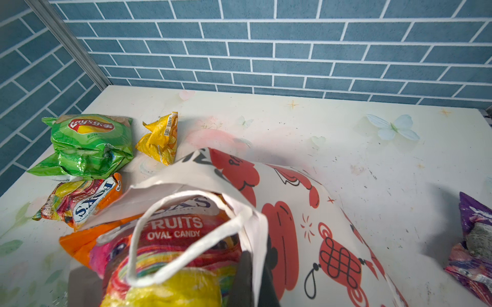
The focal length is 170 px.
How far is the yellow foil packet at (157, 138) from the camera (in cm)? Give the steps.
Real size ≈ 8.9 cm
Edge pixels: (153, 158), (163, 116)
Size in pixels = √((163 - 153)² + (158 - 116)²) = 43 px
Distance from the camera = focal length × real size / size in pixels = 170 × 8.9 / 43 = 35.2 cm
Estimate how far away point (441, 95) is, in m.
0.450
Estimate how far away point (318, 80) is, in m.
0.480
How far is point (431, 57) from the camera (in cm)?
38.9
